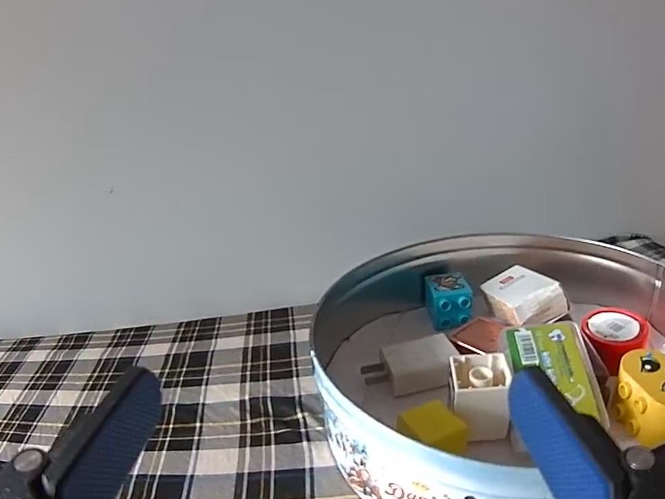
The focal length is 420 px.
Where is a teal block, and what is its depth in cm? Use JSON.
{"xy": [448, 300], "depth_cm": 31.0}
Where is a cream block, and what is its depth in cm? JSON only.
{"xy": [480, 391], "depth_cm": 18.9}
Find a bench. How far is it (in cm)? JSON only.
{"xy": [222, 467], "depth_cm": 21.3}
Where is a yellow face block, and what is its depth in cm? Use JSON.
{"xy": [656, 395], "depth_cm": 16.1}
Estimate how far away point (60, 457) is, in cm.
6.0
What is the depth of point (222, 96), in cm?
35.1
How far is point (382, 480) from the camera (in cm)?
16.1
